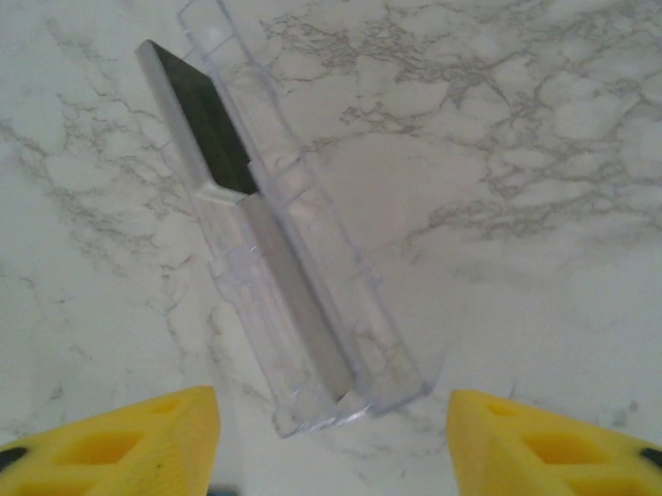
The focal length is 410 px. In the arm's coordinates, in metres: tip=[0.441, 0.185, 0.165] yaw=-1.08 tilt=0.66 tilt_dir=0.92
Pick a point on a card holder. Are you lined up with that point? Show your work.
Card holder: at (301, 279)
Where the gripper would land, going straight down: (414, 355)
Gap right in the image ~ -0.033 m
Gap up in the image ~ 0.036 m
Image right, in the arm's axes = (cos(yaw), sin(yaw)) = (cos(-1.08), sin(-1.08)) = (0.471, -0.882)
Image up, in the arm's axes = (-sin(yaw), cos(yaw)) = (0.882, 0.471)
Move = gap right * image right + gap up * image up = -0.033 * (0.471, -0.882) + 0.036 * (0.882, 0.471) = (0.016, 0.046) m
New position = tip + move = (0.441, 0.185) + (0.016, 0.046) = (0.457, 0.231) m
Length of the move = sqrt(0.016**2 + 0.046**2) = 0.049 m
Lined up (within 0.02 m)? 0.049 >= 0.02, so no
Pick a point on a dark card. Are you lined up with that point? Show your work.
Dark card: at (207, 124)
Where the gripper would land, going straight down: (414, 355)
Gap right in the image ~ -0.082 m
Gap up in the image ~ 0.110 m
Image right, in the arm's axes = (cos(yaw), sin(yaw)) = (cos(-1.08), sin(-1.08)) = (0.471, -0.882)
Image up, in the arm's axes = (-sin(yaw), cos(yaw)) = (0.882, 0.471)
Move = gap right * image right + gap up * image up = -0.082 * (0.471, -0.882) + 0.110 * (0.882, 0.471) = (0.058, 0.124) m
New position = tip + move = (0.441, 0.185) + (0.058, 0.124) = (0.499, 0.309) m
Length of the move = sqrt(0.058**2 + 0.124**2) = 0.137 m
Lined up (within 0.02 m)? 0.137 >= 0.02, so no
